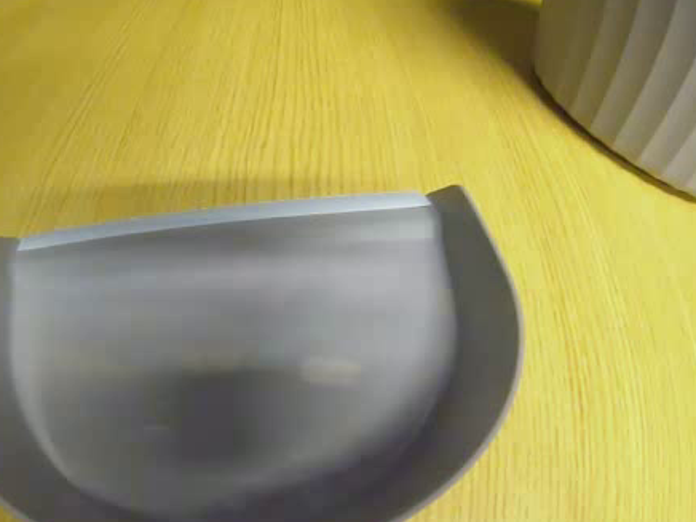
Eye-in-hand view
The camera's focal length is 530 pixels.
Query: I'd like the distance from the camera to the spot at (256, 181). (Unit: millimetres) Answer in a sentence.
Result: The spot at (256, 181) lies at roughly 254 millimetres from the camera.
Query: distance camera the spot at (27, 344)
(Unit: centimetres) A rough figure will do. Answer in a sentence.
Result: The camera is separated from the spot at (27, 344) by 16 centimetres.
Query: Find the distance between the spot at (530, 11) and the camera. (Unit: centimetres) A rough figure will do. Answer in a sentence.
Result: Seen from the camera, the spot at (530, 11) lies at a depth of 44 centimetres.
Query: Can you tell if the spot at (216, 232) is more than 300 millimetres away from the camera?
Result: No.
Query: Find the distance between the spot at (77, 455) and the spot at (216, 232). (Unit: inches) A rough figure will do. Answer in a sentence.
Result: distance from the spot at (77, 455) to the spot at (216, 232) is roughly 4 inches
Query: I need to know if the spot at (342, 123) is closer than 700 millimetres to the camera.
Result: Yes.
